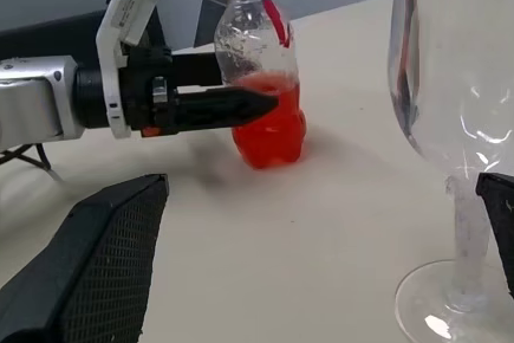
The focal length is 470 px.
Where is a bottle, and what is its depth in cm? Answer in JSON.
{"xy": [255, 57], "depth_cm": 32.7}
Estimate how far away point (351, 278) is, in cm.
25.5
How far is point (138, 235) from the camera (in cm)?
8.5
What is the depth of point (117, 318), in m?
0.073
